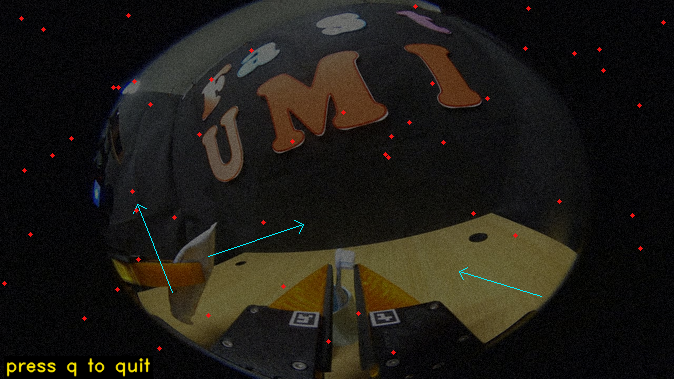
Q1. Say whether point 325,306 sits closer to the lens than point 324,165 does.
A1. Yes.

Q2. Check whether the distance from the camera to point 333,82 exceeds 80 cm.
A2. No.

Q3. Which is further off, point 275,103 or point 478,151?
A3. Point 275,103.

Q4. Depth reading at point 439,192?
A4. 44.3 cm.

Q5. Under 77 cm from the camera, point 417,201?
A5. Yes.

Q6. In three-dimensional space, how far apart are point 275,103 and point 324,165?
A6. 29.3 cm.

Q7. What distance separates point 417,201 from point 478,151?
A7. 27.3 cm.

